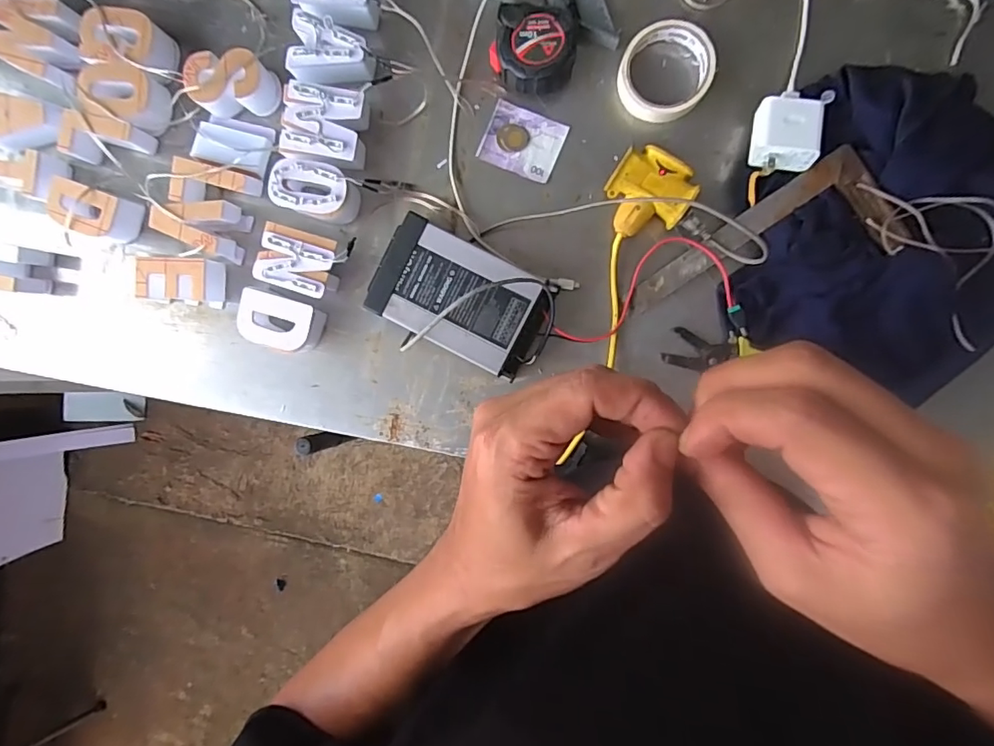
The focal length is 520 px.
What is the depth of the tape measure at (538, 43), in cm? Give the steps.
Opposite edges: (531, 4), (531, 95)
True span ≈ 9.5 cm
Span in pixels = 95 − 4 = 91 px
Depth = focal length × true span / span in pixels = 520 × 9.5 / 91 = 54.3 cm
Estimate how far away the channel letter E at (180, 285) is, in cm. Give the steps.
Opposite edges: (134, 275), (226, 285)
True span ≈ 10.5 cm
Span in pixels = √((226 − 134)² + (285 − 275)²) = 93 px
Depth = focal length × true span / span in pixels = 520 × 10.5 / 93 = 58.7 cm
